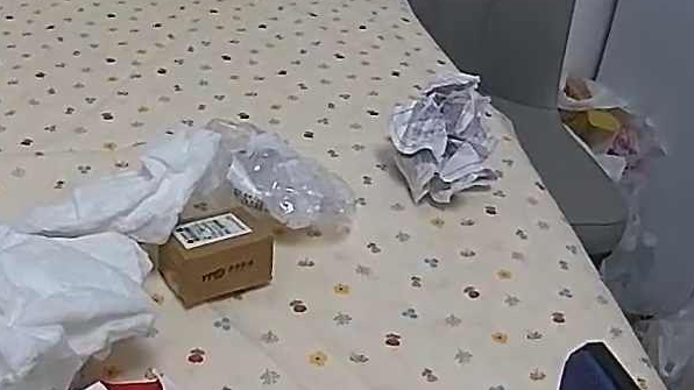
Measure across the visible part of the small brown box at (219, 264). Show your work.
Real size ≈ 3.9 cm
Opposite edges: (206, 215), (228, 296)
Size in the image = sqrt((228 - 206)^2 + (296 - 215)^2) = 84 px
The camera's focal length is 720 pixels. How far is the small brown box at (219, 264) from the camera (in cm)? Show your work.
Distance = focal length * real size / size in the image = 720 * 3.9 / 84 = 33.4 cm
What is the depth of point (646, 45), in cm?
127.6
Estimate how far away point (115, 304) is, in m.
0.24
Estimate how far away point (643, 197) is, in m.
1.28
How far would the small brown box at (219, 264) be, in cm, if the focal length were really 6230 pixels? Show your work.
Distance = focal length * real size / size in the image = 6230 * 3.9 / 84 = 289.2 cm
